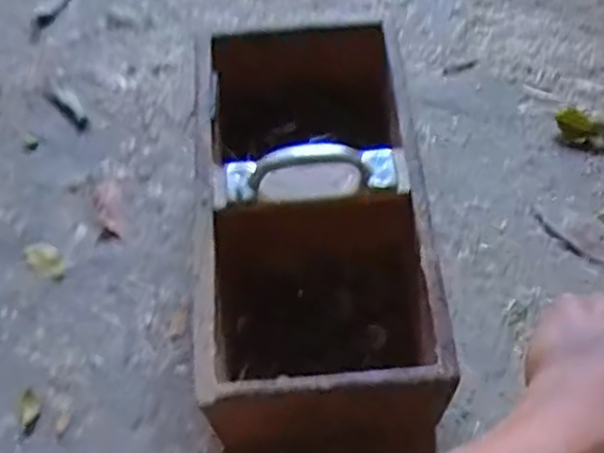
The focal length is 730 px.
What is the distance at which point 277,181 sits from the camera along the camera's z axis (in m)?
0.551

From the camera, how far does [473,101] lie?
75.9 cm

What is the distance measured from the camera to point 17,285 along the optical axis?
678mm

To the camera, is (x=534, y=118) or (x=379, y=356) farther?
(x=534, y=118)

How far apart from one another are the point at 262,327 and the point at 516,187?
0.283m

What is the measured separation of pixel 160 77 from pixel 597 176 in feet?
1.525

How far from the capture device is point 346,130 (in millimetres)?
716

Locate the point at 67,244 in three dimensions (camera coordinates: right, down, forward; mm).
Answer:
(-222, 17, 698)

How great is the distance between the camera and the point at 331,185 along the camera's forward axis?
1.818 feet

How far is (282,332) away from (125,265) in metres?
0.177

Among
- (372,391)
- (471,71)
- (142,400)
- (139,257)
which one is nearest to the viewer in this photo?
(372,391)

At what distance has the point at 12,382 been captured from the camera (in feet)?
2.076

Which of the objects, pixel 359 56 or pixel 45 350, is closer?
pixel 45 350

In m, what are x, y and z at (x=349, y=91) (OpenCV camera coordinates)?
(0.046, -0.130, 0.710)

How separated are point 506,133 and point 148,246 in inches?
14.57

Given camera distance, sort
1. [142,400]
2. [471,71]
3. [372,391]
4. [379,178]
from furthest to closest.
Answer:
1. [471,71]
2. [142,400]
3. [379,178]
4. [372,391]

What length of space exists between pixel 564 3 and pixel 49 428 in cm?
68.8

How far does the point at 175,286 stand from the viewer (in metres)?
0.665

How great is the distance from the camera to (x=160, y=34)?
842 millimetres

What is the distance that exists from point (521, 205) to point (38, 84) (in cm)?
54.5

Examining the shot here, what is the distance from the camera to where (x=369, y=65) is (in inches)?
28.21

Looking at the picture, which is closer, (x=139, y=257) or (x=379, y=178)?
(x=379, y=178)

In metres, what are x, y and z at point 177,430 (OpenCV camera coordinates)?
(-0.102, 0.168, 0.599)
